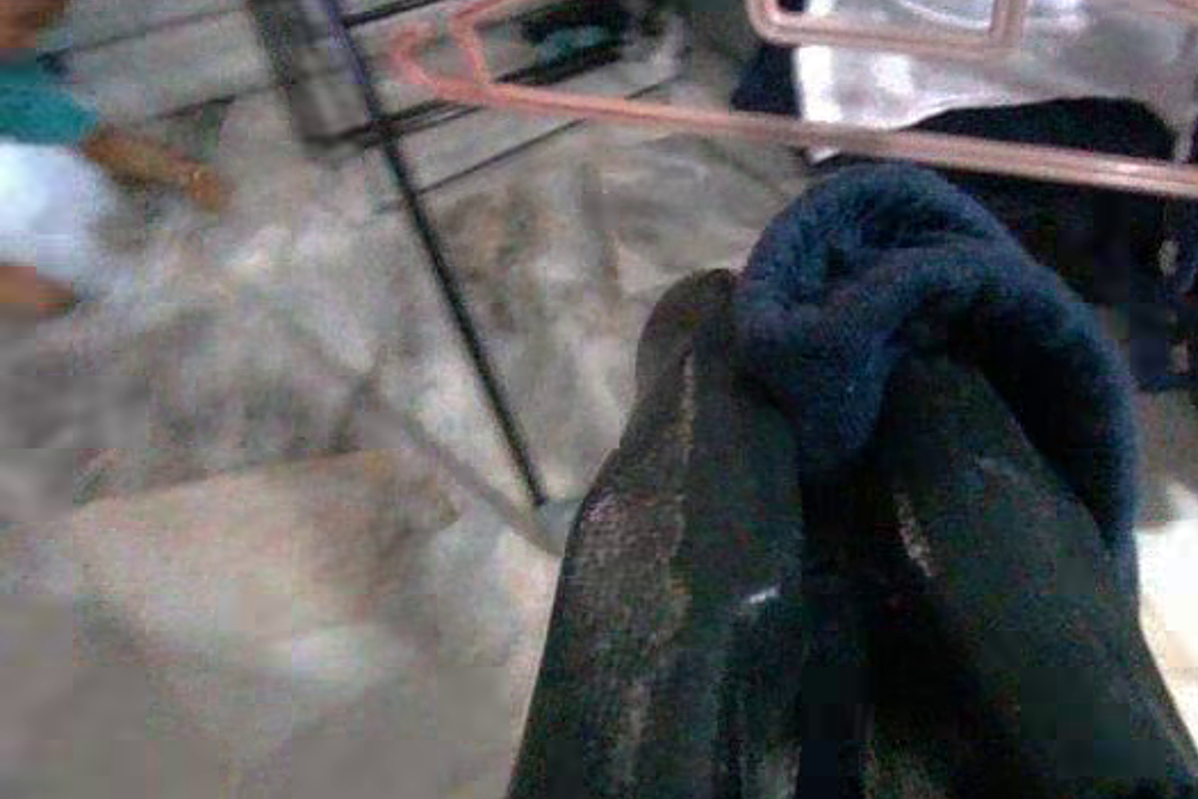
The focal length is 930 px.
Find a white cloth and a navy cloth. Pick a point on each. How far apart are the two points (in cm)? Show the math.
White cloth: pixel (1085, 48), depth ≈ 39.6 cm
Navy cloth: pixel (882, 267), depth ≈ 7.1 cm
Offset in the image plane ≈ 16.8 cm
Depth offset = 39.6 - 7.1 = 32.5 cm
Straight-line distance = √(offset in the image plane² + depth offset²) = √(16.8² + 32.5²) = 36.6 cm
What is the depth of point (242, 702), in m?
0.795
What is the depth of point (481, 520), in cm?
90.1
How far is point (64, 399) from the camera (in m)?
1.003
